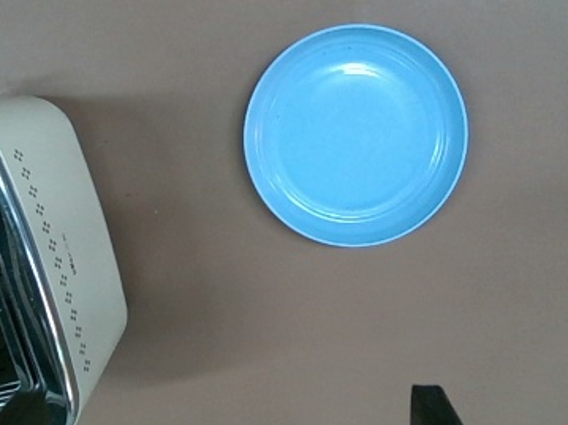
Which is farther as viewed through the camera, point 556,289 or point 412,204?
point 556,289

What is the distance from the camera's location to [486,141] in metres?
0.570

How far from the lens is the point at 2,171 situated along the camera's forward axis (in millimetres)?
384

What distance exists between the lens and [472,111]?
1.849ft

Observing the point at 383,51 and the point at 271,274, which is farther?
the point at 271,274

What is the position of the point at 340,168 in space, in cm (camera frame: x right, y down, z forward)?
(5.2, -4.1, 56.2)

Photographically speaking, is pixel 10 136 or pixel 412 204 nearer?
pixel 10 136

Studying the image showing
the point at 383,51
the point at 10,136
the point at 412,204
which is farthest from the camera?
the point at 412,204

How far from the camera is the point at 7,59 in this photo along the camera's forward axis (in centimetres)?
53.6

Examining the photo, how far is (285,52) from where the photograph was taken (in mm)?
526

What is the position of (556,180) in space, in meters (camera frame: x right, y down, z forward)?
(0.257, -0.030, 0.582)

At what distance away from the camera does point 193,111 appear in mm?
553

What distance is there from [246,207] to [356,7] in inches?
8.22

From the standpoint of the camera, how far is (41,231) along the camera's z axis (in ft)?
1.360

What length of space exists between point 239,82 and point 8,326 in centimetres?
27.9

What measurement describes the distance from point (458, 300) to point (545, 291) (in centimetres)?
8.6

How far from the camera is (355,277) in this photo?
0.596m

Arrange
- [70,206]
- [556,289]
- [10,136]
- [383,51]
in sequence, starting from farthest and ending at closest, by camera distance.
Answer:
[556,289] > [383,51] > [70,206] > [10,136]

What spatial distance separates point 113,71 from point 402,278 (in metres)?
0.333

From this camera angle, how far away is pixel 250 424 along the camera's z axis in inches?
24.77

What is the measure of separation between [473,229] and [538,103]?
0.132 metres

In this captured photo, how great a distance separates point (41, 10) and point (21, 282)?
0.864 ft

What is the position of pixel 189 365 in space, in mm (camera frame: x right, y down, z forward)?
(-93, 150, 612)
